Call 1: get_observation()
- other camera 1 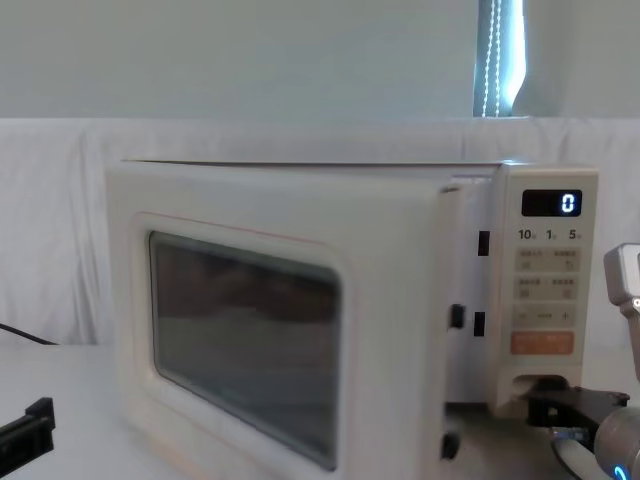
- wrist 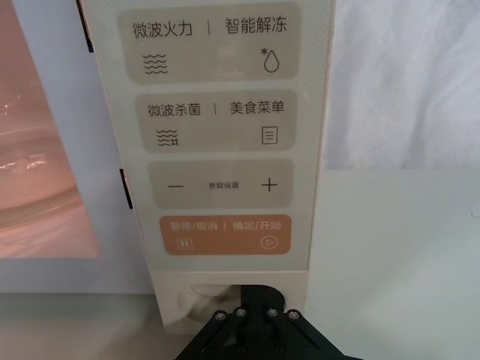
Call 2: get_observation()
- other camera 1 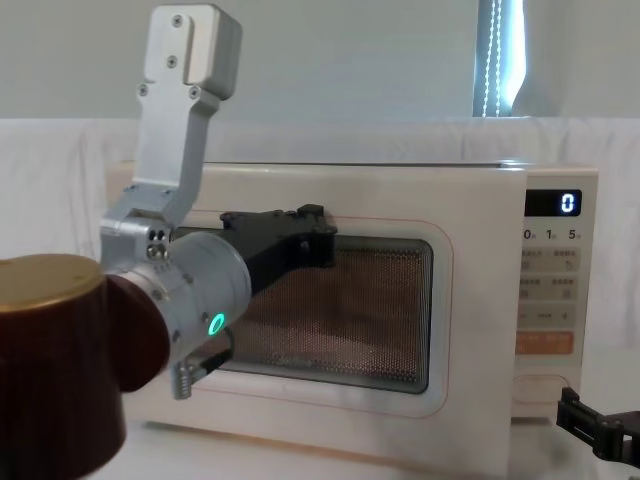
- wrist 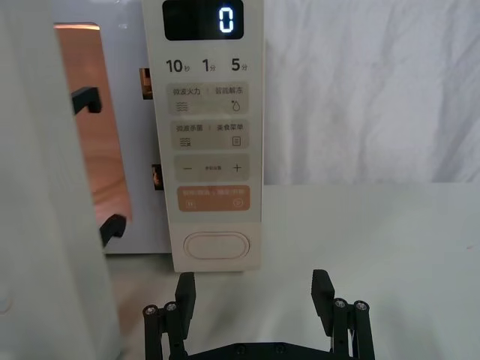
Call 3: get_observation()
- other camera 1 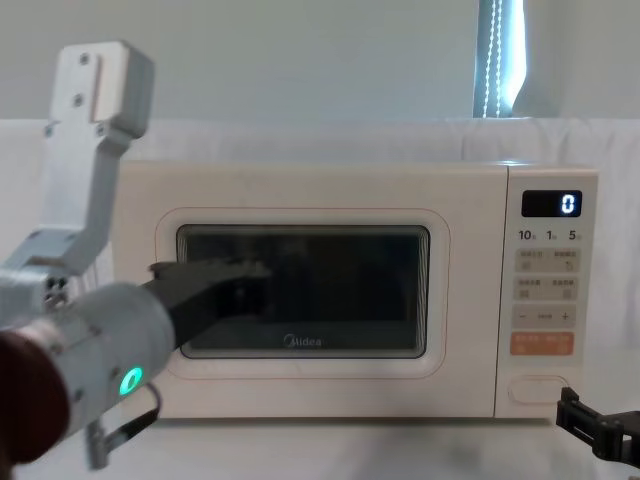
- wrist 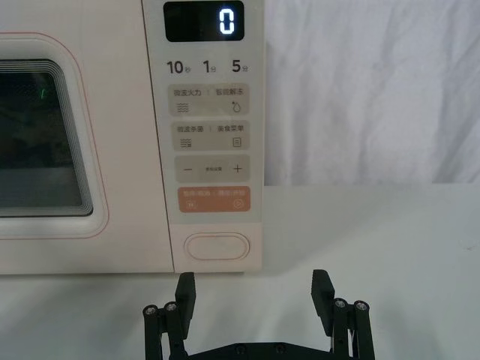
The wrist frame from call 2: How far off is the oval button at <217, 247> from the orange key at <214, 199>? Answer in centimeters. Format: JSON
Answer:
{"estimate_cm": 4.7}
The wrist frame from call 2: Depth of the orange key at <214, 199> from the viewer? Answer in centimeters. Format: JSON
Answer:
{"estimate_cm": 24.4}
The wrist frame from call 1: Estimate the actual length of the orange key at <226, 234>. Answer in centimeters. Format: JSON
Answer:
{"estimate_cm": 5.9}
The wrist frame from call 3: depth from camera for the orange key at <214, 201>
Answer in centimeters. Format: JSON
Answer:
{"estimate_cm": 24.4}
